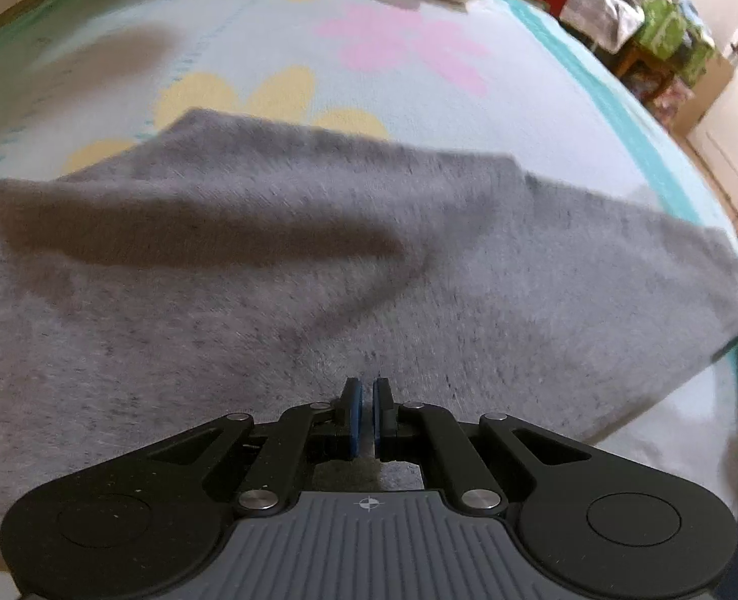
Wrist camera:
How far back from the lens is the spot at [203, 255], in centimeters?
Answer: 15.7cm
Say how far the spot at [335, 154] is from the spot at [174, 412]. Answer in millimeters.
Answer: 150mm
